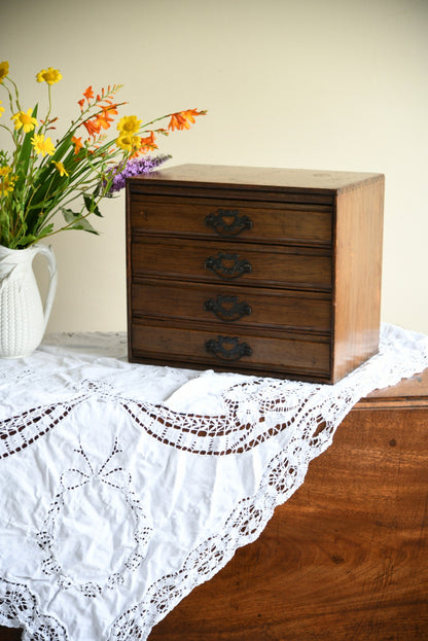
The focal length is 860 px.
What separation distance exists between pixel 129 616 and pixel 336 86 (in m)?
1.31

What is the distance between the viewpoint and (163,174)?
148cm

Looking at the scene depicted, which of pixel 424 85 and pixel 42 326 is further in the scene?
pixel 424 85

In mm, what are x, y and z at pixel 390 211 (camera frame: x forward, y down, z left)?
(2094, -265, -429)

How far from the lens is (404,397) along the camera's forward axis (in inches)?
53.5

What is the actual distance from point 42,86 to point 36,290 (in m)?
0.69

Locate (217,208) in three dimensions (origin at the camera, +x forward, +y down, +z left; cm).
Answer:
(140, -18, -1)

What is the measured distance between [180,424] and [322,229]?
14.6 inches

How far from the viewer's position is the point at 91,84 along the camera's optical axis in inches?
79.4

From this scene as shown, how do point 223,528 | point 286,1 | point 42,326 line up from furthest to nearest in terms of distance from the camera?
point 286,1 → point 42,326 → point 223,528

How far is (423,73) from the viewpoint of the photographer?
2.02 meters

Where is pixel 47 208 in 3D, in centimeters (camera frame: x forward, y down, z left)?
(149, -19, 29)

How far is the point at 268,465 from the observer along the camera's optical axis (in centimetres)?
131

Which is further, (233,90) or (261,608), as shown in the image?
(233,90)

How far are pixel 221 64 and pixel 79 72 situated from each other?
0.33 meters

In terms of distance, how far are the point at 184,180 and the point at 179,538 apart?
57 centimetres

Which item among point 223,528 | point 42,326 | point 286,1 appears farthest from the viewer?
point 286,1

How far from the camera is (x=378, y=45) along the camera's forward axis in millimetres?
2010

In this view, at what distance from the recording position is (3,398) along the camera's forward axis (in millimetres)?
1354

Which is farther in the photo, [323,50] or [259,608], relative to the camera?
[323,50]

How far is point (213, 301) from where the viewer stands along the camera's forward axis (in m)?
1.43

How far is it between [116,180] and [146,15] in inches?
27.7

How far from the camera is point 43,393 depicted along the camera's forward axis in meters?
1.36
